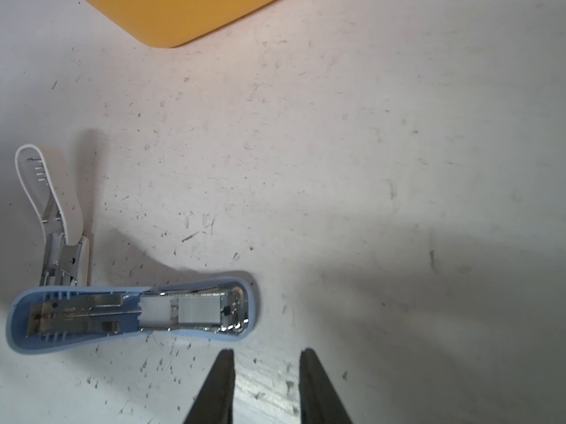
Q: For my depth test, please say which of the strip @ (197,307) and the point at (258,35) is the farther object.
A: the point at (258,35)
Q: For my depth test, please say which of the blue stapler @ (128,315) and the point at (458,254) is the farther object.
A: the blue stapler @ (128,315)
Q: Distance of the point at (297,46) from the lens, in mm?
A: about 156 mm
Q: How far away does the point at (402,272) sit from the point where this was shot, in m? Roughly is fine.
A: about 0.13 m
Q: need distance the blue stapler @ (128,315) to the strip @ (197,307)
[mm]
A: about 37 mm
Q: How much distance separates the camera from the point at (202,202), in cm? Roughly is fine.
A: about 16 cm
